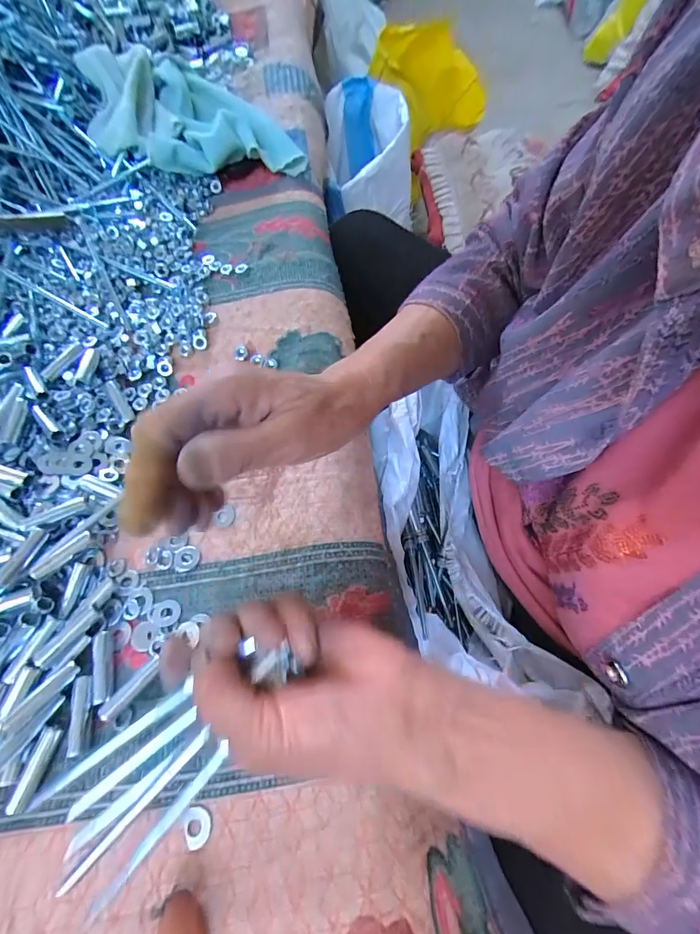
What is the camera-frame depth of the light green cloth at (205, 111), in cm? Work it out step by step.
Edge pixels: (98, 111), (308, 164)
Actual size parallel to the image plane ≈ 26.2 cm
Size in pixels = √((308 - 98)² + (164 - 111)²) = 217 px
Focal length ≈ 390 px
Depth = focal length × actual size / size in pixels = 390 × 26.2 / 217 = 47.1 cm
